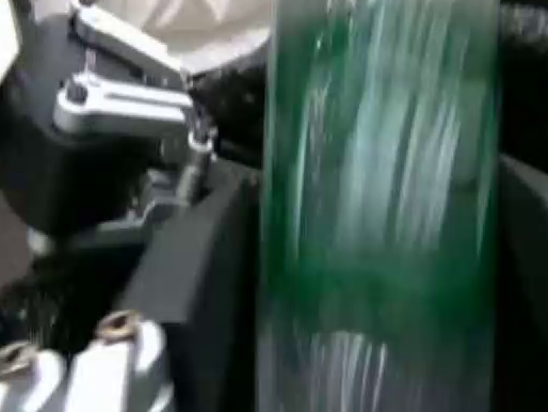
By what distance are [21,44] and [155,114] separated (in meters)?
0.044

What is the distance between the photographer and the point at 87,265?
184 millimetres

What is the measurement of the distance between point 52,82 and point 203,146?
0.053 meters

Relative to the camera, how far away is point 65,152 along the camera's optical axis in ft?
0.535

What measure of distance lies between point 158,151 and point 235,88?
0.036 metres

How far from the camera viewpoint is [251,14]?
0.522m

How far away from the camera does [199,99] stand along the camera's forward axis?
0.210m

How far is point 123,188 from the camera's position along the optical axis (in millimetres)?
186

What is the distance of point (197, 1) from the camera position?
51.1 cm

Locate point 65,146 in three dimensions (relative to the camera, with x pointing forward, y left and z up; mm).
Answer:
(162, 61, 14)

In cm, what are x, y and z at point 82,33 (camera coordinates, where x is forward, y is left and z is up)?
(19.6, 6.9, 4.7)

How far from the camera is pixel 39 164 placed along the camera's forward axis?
0.166 meters

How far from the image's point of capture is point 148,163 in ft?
0.625

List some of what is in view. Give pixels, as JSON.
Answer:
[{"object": "bottle", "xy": [376, 191]}]

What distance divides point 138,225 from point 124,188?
0.035ft
